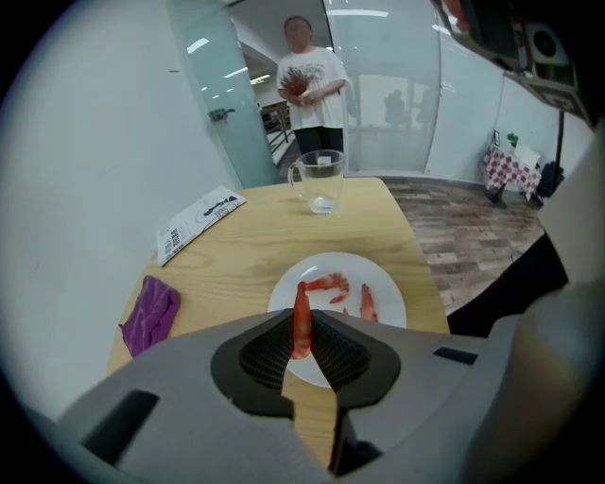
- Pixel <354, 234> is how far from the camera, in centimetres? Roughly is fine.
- I'd say 23cm.
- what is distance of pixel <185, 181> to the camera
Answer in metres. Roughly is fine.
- 0.64m from the camera.
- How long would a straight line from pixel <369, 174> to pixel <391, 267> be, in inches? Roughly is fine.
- ~69in
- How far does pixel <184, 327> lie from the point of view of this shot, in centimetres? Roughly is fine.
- That's 17cm.
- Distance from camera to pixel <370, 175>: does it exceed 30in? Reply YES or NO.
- YES
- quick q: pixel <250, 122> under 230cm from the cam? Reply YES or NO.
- YES
